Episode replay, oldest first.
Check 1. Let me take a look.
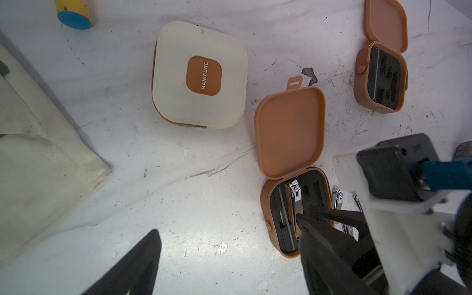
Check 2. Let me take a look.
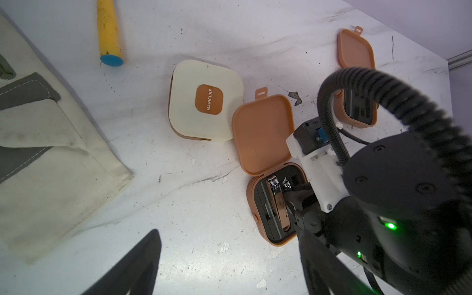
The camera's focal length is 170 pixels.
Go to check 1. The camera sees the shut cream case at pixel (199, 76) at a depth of 7 inches.
